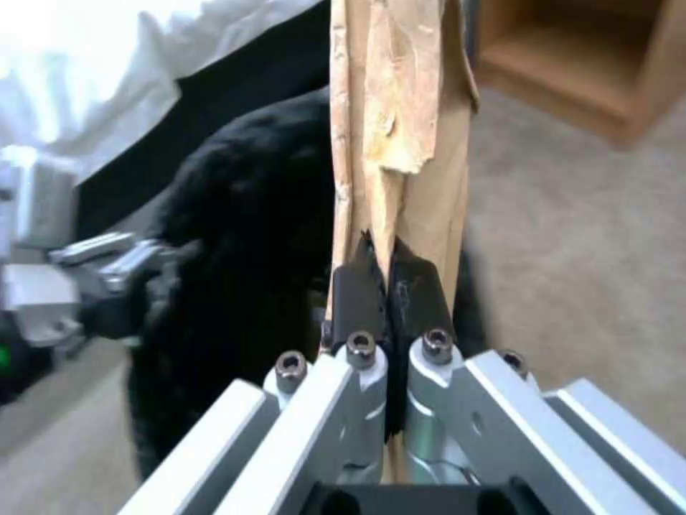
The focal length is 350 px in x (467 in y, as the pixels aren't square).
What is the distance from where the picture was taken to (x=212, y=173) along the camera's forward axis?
281 mm

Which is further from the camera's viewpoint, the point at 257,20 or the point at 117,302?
the point at 257,20

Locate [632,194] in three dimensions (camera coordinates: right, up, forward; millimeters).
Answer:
(568, 93, 681)

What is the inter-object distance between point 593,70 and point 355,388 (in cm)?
97.2

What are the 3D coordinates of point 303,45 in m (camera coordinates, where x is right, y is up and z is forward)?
(-0.080, 0.319, 0.704)

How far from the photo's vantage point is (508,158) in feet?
2.618

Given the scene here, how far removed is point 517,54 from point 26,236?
39.53 inches

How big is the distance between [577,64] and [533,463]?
3.232ft

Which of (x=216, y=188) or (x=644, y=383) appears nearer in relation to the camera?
(x=216, y=188)

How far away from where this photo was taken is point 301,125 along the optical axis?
300 millimetres

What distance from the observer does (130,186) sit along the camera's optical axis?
0.616 metres

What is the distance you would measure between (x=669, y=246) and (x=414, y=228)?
708mm

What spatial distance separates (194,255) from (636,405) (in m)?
0.601

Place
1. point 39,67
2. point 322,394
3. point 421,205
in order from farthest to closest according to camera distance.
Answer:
point 39,67
point 421,205
point 322,394

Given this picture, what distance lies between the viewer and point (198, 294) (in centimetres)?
29.4

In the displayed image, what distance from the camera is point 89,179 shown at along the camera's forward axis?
22.73 inches

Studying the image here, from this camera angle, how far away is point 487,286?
2.105 feet

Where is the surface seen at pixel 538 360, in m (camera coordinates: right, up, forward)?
(0.312, -0.123, 0.555)

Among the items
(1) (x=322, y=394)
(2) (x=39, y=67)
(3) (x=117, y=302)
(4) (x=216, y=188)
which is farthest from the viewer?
(2) (x=39, y=67)

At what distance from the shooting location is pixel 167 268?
0.265 metres

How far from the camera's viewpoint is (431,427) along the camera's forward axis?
9.6 cm

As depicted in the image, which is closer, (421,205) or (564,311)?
(421,205)

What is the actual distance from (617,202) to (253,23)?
73.5 centimetres
